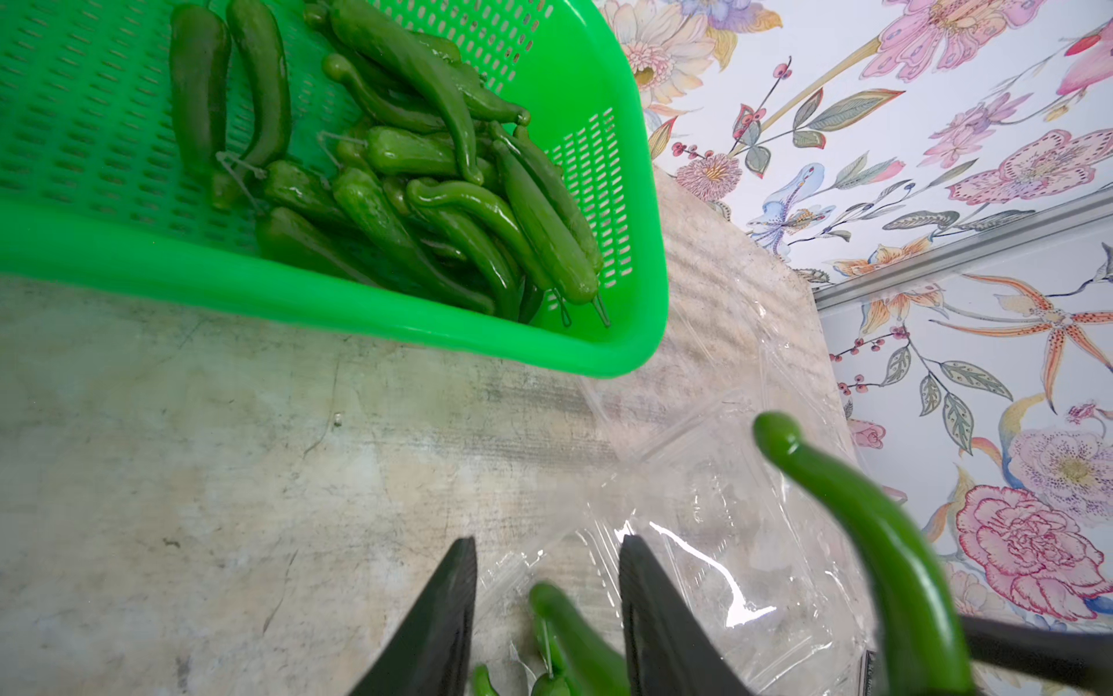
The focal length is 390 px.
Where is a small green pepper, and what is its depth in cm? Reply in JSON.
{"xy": [570, 269], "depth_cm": 19.8}
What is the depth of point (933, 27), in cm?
35.1
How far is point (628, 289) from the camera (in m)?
0.229
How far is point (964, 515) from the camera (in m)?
0.608
